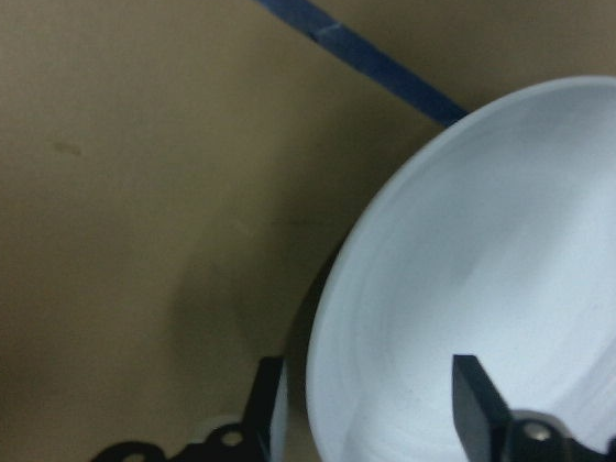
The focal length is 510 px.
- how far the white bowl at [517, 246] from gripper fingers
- 9.7 centimeters
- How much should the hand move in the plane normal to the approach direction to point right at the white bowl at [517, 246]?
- right 6.8 centimeters, then up 3.1 centimeters
